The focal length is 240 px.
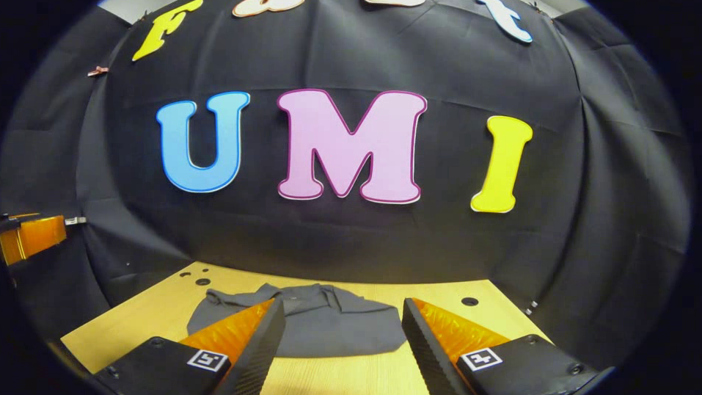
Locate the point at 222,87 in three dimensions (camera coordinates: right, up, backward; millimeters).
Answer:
(-380, 379, -553)

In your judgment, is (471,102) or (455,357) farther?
(471,102)

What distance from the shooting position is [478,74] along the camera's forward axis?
1.764ft

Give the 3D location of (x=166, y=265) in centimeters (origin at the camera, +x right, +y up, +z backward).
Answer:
(-76.5, -31.5, -71.0)

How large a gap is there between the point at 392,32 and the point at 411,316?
29.37 inches

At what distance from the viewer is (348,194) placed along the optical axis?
631 millimetres

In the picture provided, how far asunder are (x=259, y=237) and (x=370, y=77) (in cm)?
62.0

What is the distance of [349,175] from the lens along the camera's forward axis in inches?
23.98

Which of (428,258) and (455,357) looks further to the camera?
(428,258)

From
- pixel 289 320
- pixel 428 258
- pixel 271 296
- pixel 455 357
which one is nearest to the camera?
pixel 455 357

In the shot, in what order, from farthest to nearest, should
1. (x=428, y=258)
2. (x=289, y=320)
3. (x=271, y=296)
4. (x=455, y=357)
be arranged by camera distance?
(x=428, y=258)
(x=271, y=296)
(x=289, y=320)
(x=455, y=357)

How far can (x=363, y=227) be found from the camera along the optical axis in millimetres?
655

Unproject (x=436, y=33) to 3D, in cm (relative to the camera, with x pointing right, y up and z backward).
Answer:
(26.2, 56.3, -50.7)

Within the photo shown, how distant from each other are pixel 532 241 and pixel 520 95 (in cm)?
58.9

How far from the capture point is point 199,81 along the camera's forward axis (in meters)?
0.54

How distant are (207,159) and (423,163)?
624 millimetres

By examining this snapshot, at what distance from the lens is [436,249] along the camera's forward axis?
680 millimetres

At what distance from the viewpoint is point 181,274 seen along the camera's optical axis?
62.3 cm

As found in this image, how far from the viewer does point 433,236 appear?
2.184ft

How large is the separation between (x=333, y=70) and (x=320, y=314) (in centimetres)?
73.7

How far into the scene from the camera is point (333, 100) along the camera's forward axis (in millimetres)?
572

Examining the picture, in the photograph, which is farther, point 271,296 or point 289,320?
point 271,296

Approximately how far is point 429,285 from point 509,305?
30.0 centimetres
